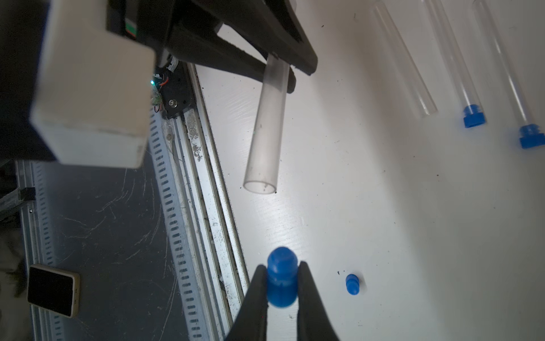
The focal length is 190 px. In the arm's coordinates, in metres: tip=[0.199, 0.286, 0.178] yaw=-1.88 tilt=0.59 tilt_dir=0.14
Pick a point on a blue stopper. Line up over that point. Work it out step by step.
Blue stopper: pixel (282, 268)
Going straight down, the gripper lands at: (278, 276)
Offset right in the picture ≈ 0.005 m
Offset up in the picture ≈ 0.008 m
Picture right, in the arm's axes = (cos(yaw), sin(yaw)) = (cos(-1.88), sin(-1.88)) = (-0.304, -0.953)
Picture up, in the arm's axes = (-sin(yaw), cos(yaw)) = (0.953, -0.304)
Move = offset right * picture right + offset up * picture up = 0.005 * (-0.304, -0.953) + 0.008 * (0.953, -0.304) = (0.006, -0.007) m
Target = tip + move = (0.199, 0.286) + (0.006, -0.007) = (0.205, 0.279) m
Length of the move = sqrt(0.006^2 + (-0.007)^2) = 0.009 m
Lined up already (within 0.02 m)? 0.009 < 0.02, so yes
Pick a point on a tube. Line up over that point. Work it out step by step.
Tube: pixel (474, 115)
Going straight down, the gripper lands at: (278, 276)
Offset right in the picture ≈ 0.172 m
Offset up in the picture ≈ 0.111 m
Picture right, in the arm's axes = (cos(yaw), sin(yaw)) = (cos(-1.88), sin(-1.88)) = (-0.304, -0.953)
Picture up, in the arm's axes = (-sin(yaw), cos(yaw)) = (0.953, -0.304)
Move = offset right * picture right + offset up * picture up = 0.172 * (-0.304, -0.953) + 0.111 * (0.953, -0.304) = (0.053, -0.198) m
Target = tip + move = (0.199, 0.286) + (0.053, -0.198) = (0.252, 0.088) m
Length of the move = sqrt(0.053^2 + (-0.198)^2) = 0.205 m
Lined up already (within 0.02 m)? 0.205 >= 0.02, so no
